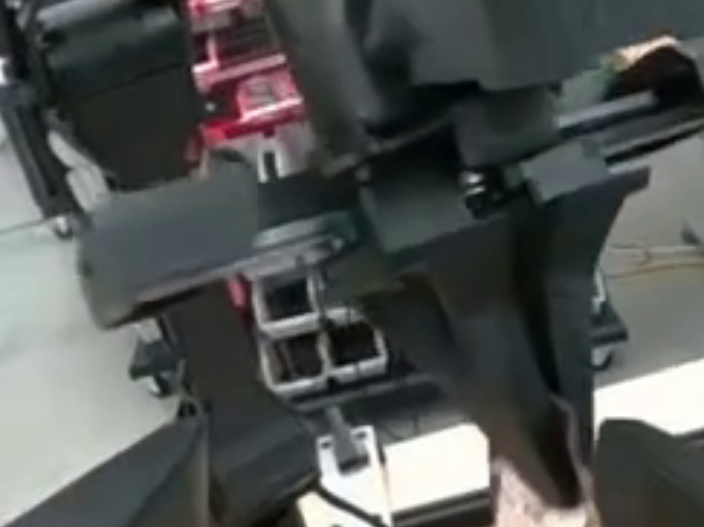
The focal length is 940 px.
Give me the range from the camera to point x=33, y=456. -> About 2.59 m.
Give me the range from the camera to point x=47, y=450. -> About 2.61 m.
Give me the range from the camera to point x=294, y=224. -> About 0.20 m.
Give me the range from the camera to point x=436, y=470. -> About 0.72 m.
